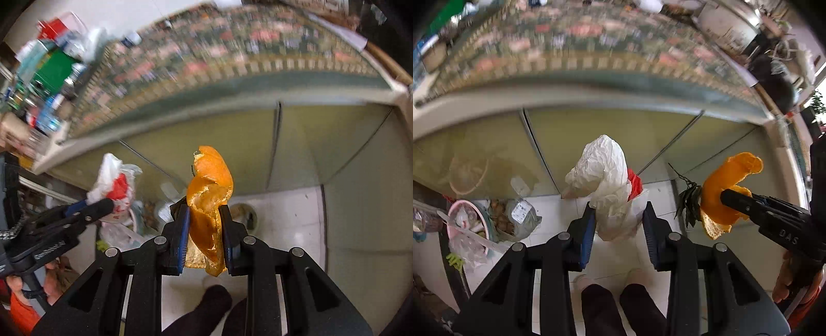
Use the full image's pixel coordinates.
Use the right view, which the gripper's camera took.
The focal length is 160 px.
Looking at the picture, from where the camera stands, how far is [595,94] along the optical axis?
177 mm

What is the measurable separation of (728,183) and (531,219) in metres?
0.81

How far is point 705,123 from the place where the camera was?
1.081ft

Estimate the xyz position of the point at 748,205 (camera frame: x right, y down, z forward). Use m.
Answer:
(0.119, 0.036, 0.107)

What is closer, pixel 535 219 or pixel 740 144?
pixel 740 144

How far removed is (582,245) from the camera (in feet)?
0.24

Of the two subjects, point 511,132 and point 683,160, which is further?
point 683,160

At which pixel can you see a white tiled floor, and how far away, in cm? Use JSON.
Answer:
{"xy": [671, 201], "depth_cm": 93.4}

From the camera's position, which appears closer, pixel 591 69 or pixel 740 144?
pixel 591 69

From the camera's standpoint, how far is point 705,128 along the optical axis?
0.35m

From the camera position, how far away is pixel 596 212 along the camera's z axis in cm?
10.3

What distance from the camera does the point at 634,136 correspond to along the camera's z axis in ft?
1.12

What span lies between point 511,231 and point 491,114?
0.67m

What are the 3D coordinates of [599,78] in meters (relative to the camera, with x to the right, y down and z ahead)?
(-0.022, -0.097, 0.153)

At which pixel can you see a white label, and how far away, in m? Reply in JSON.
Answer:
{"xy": [520, 215], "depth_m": 0.638}

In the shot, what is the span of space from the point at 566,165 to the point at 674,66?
13.81 inches

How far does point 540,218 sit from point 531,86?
0.75 meters

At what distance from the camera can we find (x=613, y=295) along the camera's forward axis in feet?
2.14

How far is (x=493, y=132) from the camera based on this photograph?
0.20 m
